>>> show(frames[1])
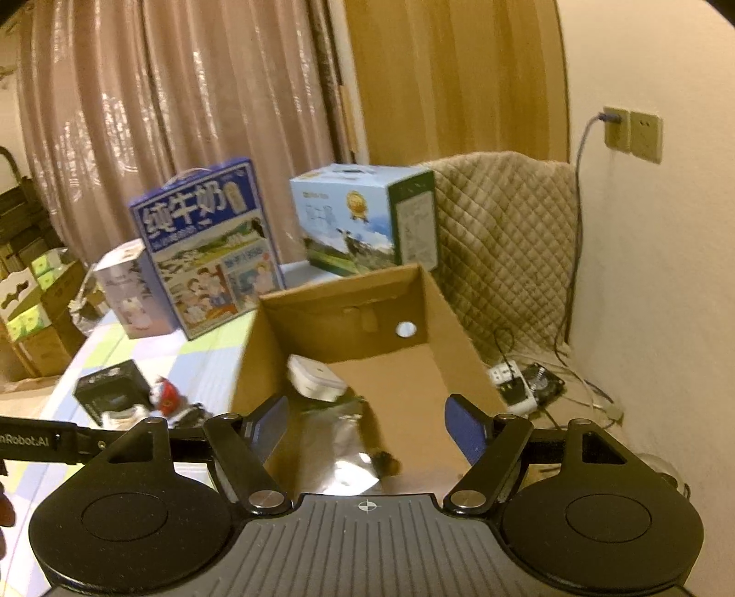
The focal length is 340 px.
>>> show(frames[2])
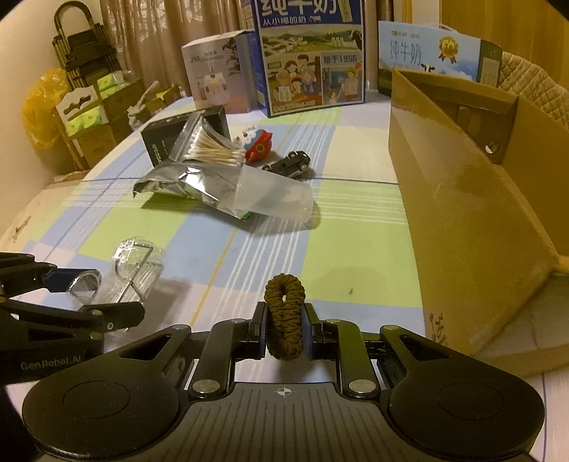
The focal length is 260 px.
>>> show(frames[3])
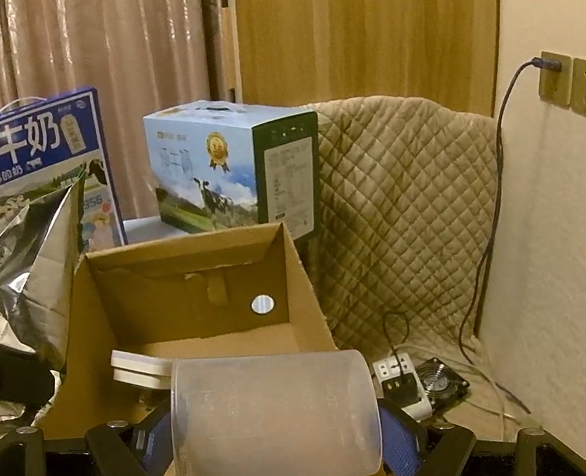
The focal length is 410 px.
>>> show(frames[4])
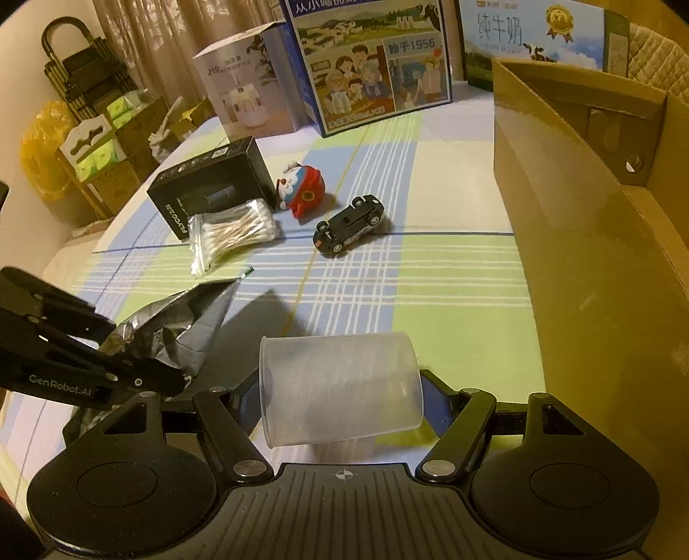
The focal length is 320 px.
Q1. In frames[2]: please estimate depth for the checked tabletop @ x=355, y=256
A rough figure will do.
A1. 23 centimeters

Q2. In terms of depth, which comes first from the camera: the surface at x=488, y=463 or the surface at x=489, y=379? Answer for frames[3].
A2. The surface at x=488, y=463

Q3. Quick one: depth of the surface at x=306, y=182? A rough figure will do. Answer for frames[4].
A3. 28 centimeters

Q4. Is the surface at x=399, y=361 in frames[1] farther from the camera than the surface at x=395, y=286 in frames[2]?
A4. Yes

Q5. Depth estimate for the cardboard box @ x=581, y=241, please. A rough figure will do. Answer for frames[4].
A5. 11 centimeters

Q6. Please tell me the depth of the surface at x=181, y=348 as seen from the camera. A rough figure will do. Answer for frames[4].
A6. 17 centimeters

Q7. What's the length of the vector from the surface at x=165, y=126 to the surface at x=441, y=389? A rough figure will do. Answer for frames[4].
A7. 129 centimeters

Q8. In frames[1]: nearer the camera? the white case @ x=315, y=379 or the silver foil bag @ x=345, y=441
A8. The silver foil bag

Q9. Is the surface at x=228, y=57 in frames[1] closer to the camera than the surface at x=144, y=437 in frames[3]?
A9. No

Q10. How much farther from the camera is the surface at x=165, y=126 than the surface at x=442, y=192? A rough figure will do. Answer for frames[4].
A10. 66 centimeters

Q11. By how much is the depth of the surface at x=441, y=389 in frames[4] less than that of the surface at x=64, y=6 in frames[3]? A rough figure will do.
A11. 108 centimeters

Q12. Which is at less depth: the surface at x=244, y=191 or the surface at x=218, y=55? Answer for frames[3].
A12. The surface at x=244, y=191

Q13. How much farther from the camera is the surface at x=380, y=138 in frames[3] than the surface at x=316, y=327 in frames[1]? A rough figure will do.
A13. 27 centimeters

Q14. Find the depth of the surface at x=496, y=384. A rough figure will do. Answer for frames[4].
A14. 17 centimeters

